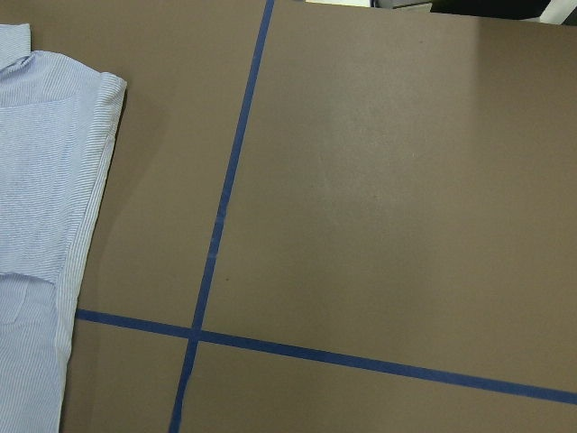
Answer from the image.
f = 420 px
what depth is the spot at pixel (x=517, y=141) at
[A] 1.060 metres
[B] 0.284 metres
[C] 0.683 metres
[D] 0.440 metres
[D]
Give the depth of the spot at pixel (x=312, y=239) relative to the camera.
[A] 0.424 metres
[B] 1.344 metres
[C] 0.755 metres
[A]
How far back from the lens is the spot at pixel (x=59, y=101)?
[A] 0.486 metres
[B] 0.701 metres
[A]
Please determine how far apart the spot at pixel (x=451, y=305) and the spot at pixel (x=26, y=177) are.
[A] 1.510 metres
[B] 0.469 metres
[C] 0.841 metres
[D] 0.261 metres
[B]
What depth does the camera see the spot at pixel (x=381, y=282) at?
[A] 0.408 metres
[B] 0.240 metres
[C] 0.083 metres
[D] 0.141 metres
[A]
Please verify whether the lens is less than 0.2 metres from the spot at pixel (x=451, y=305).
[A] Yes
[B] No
[B]
